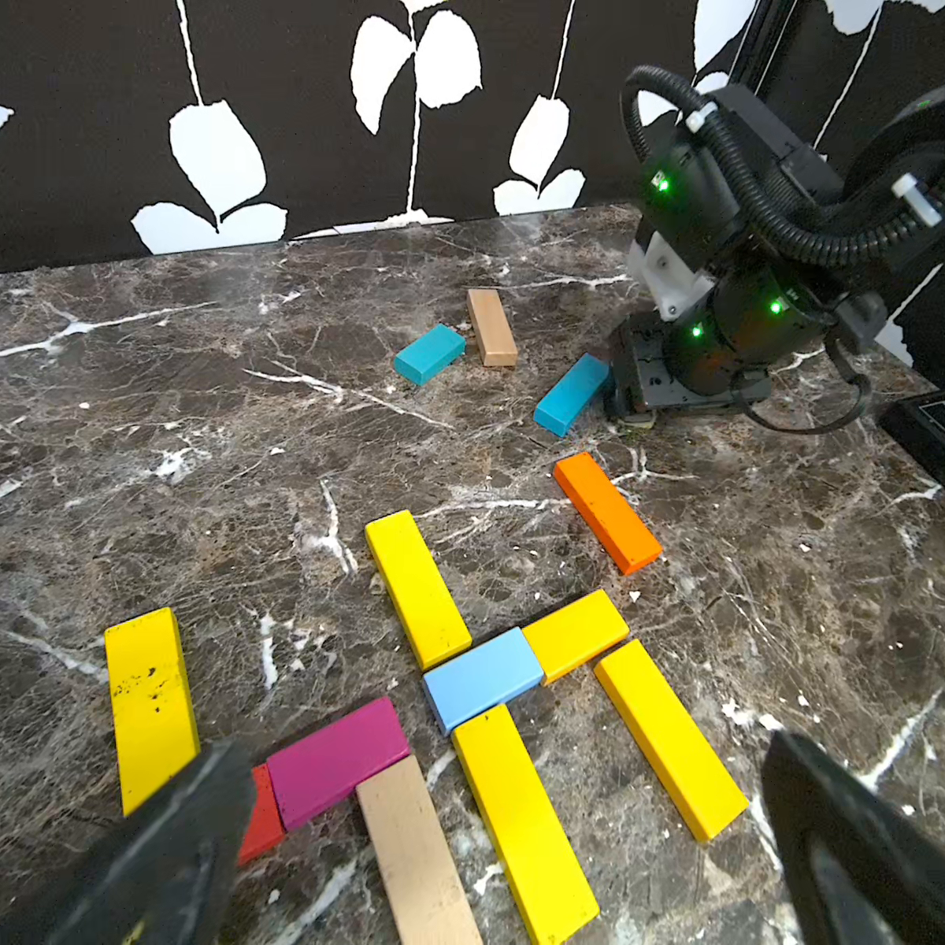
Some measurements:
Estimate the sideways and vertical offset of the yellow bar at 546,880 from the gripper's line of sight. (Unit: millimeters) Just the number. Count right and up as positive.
21, -172

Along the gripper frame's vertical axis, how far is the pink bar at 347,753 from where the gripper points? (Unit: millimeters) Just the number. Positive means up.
-141

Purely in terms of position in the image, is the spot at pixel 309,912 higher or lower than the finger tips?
lower

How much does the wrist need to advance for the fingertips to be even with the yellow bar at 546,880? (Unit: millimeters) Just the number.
67

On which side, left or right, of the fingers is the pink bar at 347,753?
left

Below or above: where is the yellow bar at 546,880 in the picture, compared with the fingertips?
below

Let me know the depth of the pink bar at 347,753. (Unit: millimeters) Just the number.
250

